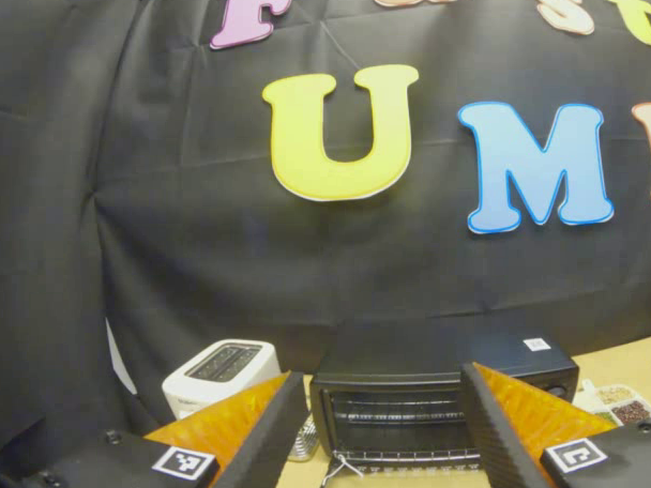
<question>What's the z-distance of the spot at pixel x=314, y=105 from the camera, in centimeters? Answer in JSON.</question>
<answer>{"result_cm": 68.9}</answer>
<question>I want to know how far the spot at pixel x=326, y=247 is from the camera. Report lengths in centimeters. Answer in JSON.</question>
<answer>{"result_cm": 72.0}</answer>
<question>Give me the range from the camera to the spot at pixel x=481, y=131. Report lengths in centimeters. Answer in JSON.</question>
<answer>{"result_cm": 62.3}</answer>
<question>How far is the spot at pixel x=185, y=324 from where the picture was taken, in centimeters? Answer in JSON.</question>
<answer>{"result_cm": 81.5}</answer>
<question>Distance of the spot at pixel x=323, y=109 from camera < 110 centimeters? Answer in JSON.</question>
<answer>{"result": true}</answer>
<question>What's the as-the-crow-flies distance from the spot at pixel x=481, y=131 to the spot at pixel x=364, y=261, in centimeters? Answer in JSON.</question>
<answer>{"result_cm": 40.0}</answer>
